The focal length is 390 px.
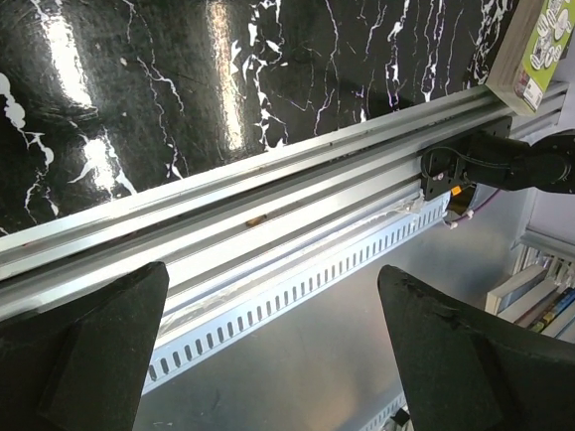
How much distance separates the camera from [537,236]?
0.773m

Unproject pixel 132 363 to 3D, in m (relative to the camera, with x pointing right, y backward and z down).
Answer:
(-0.046, -0.112, 0.044)

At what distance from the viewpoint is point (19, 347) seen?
66mm

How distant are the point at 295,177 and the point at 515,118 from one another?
1.422 ft

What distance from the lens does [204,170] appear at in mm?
284

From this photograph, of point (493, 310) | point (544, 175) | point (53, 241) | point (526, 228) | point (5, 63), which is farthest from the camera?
point (526, 228)

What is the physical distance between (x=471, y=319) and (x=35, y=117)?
0.748 feet

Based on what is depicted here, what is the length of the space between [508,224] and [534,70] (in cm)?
30.6

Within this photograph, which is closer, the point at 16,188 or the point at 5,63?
the point at 5,63

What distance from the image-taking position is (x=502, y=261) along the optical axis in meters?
0.765

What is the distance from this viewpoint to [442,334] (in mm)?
94

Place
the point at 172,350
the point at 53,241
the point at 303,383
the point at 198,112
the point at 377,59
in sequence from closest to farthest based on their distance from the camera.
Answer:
the point at 53,241 < the point at 198,112 < the point at 172,350 < the point at 377,59 < the point at 303,383

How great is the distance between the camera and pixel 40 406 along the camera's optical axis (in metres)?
0.068

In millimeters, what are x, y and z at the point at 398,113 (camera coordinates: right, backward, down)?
(116, -408, -106)

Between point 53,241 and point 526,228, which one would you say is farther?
point 526,228

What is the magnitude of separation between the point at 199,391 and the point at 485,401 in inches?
13.03

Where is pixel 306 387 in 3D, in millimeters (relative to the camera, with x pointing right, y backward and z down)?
(23, -471, 212)

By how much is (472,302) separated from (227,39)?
0.682 metres

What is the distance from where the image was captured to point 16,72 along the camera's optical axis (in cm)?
19.5

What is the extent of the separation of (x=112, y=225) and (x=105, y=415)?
0.181 meters

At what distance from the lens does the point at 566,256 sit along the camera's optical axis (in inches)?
29.09

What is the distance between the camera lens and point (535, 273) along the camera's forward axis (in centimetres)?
77.3

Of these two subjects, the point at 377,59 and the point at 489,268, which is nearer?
the point at 377,59
